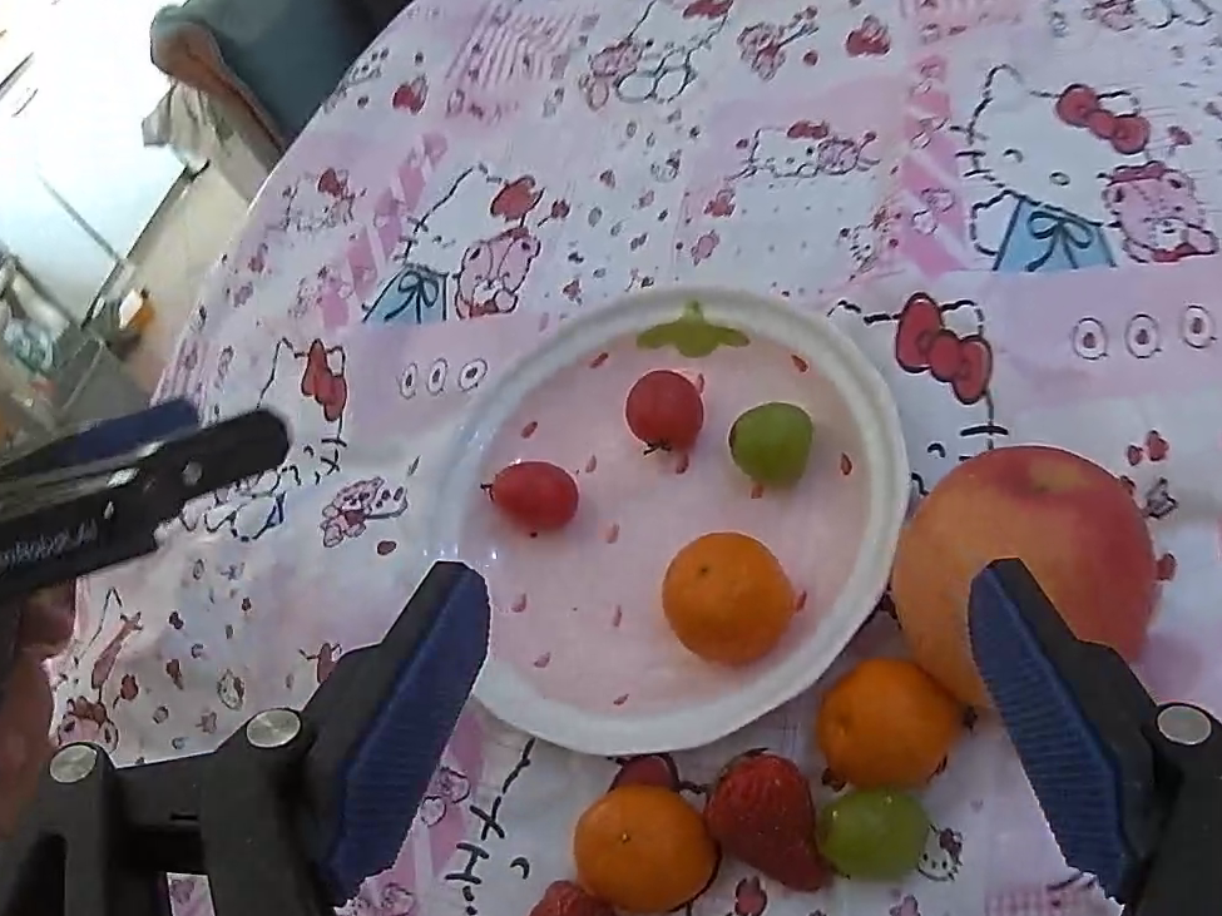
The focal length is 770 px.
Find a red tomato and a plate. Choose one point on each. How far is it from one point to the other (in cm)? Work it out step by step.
Red tomato: at (664, 410), depth: about 31.0 cm
Plate: at (587, 664), depth: about 27.4 cm
Gap in the image plane: about 9.9 cm
Depth gap = 31.0 - 27.4 = 3.6 cm
Straight-line distance = sqrt(gap in the image plane^2 + depth gap^2) = sqrt(9.9^2 + 3.6^2) = 10.5 cm
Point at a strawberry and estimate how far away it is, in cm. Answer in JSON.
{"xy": [761, 806], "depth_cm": 20.1}
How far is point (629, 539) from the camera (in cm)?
30.5
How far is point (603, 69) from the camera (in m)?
0.490
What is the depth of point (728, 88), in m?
0.441
